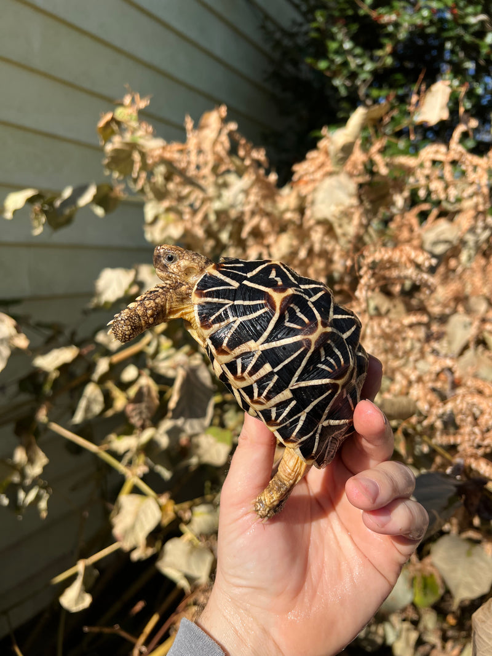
Compared with the spot at pixel 314,307, is the spot at pixel 141,147 closer to the camera? Return JSON. -> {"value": false}
The tortoise shell — depth? [inches] Return JSON. -> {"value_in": 11.9}
Tell me the distance between the camera and the spot at pixel 264,363. [inches] Return JSON. -> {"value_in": 12.0}
what is distance of the spot at pixel 368,550 to the camera
[inches] Return JSON. -> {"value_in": 13.4}
